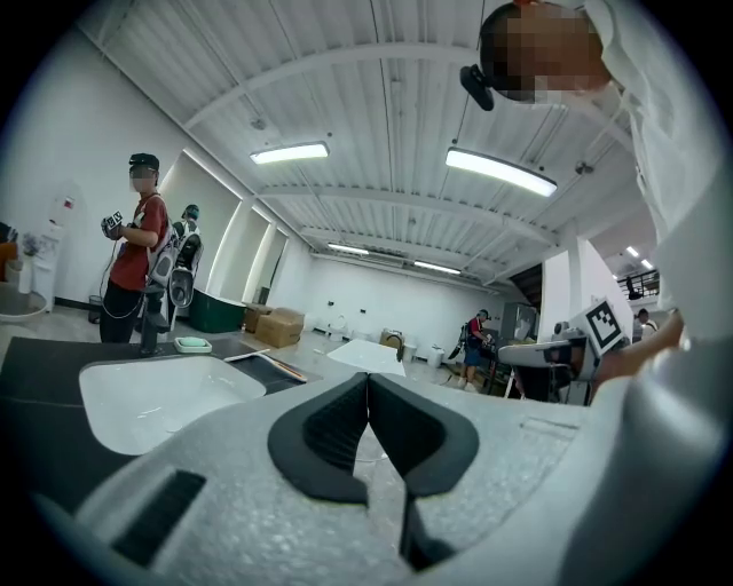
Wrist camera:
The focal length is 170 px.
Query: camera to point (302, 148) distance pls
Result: 156.1 cm
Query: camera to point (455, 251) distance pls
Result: 380.9 cm
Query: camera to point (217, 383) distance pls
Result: 34.1 cm
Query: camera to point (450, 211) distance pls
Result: 230.9 cm
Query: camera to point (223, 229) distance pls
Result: 279.0 cm
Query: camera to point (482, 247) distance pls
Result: 327.7 cm
